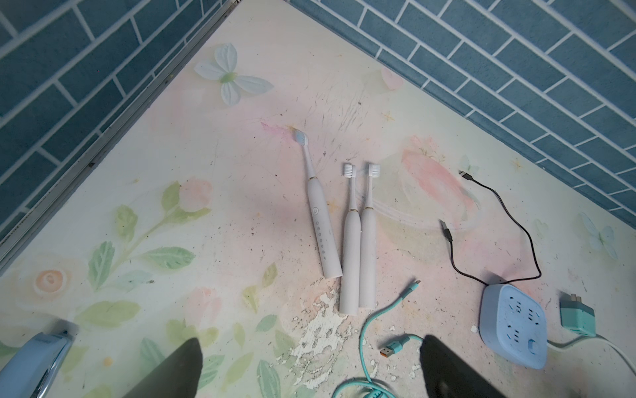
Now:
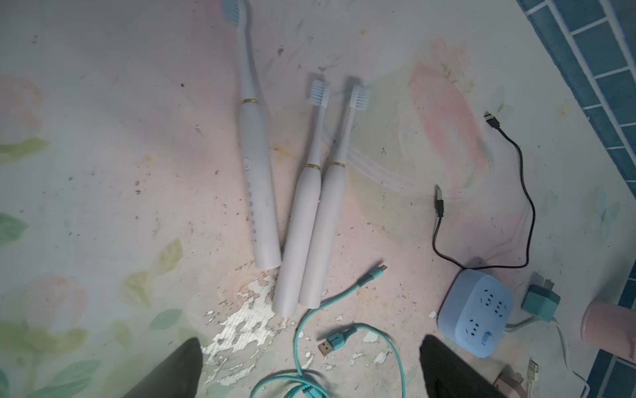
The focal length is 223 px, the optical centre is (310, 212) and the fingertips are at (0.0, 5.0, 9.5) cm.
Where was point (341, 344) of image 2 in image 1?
[399, 347]
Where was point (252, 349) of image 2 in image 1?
[328, 353]
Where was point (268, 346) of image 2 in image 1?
[340, 352]
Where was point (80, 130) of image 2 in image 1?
[226, 202]
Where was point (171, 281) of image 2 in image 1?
[270, 293]
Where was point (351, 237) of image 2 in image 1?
[387, 260]
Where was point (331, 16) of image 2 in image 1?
[349, 134]
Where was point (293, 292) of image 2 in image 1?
[354, 296]
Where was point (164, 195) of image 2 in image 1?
[266, 235]
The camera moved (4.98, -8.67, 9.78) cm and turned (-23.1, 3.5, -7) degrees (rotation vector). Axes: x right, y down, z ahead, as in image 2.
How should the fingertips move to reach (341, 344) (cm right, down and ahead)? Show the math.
In image 1: (399, 347)
Lens distortion: small
Without the rotation = (399, 347) rotated by (23.1, -3.5, 7) degrees = (363, 250)
Disparity in y = 250 - 344 = -94 px
Pixels from centre = 250 - 212 = 38 px
Depth = (focal length * move down - pixels from centre * move ahead) / disparity = (223 * (-8.67) - 38 * 9.78) / (-94) = (-1933.41 - 371.64) / (-94) = -2305.05 / (-94) = 24.5 cm
Right of the camera: about 3.3 cm
Down from the camera: about 13.4 cm
Offset = (right, down, depth) - fingertips = (3.3, 13.4, 24.5) - (0.0, 5.0, 9.5) = (3.3, 8.4, 15.0) cm
Between the fingers? no
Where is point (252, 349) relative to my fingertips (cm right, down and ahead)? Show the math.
In image 1: (328, 353)
Lens distortion: small
Without the rotation = (328, 353) rotated by (23.1, -3.5, 7) degrees = (303, 248)
Disparity in y = 248 - 349 = -101 px
Pixels from centre = 248 - 212 = 36 px
Depth = (focal length * move down - pixels from centre * move ahead) / disparity = (223 * (-8.67) - 36 * 9.78) / (-101) = (-1933.41 - 352.08) / (-101) = -2285.49 / (-101) = 22.6 cm
Right of the camera: about -5.9 cm
Down from the camera: about 12.9 cm
Offset = (right, down, depth) - fingertips = (-5.9, 12.9, 22.6) - (0.0, 5.0, 9.5) = (-5.9, 7.9, 13.1) cm
Between the fingers? no
